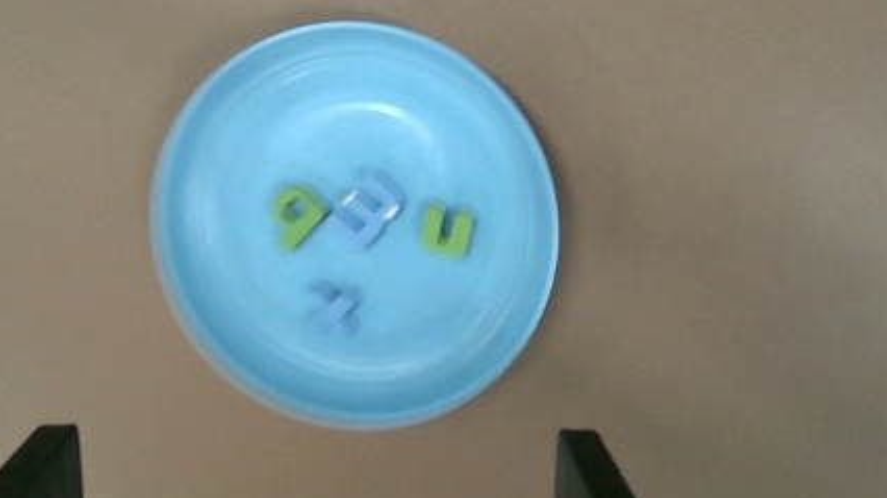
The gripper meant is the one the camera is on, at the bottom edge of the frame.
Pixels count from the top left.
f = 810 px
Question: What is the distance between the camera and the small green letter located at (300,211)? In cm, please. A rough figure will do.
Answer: 41

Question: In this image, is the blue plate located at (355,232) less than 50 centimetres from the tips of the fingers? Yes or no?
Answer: yes

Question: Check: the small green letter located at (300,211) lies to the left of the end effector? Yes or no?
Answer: yes

